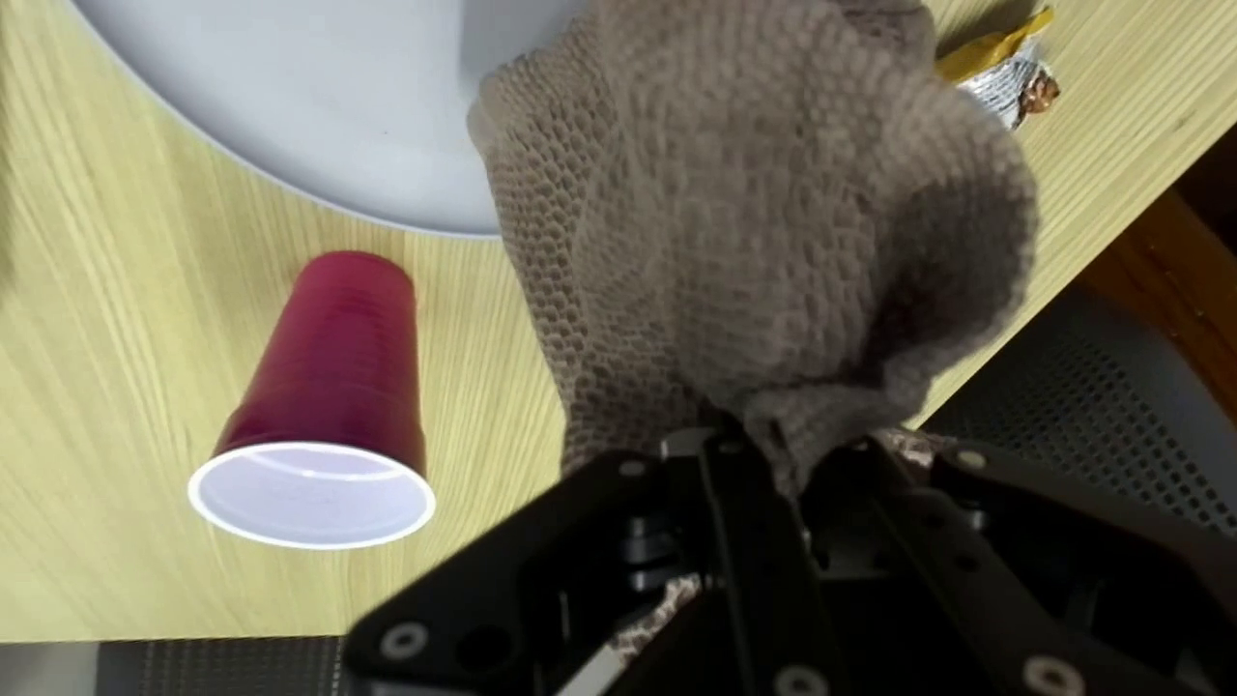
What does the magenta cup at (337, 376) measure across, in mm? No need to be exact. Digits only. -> 78
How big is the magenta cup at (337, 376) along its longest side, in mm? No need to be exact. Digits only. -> 128
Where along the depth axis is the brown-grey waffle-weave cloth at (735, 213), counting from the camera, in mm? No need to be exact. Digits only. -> 131
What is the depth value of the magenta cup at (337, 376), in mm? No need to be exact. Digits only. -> 287
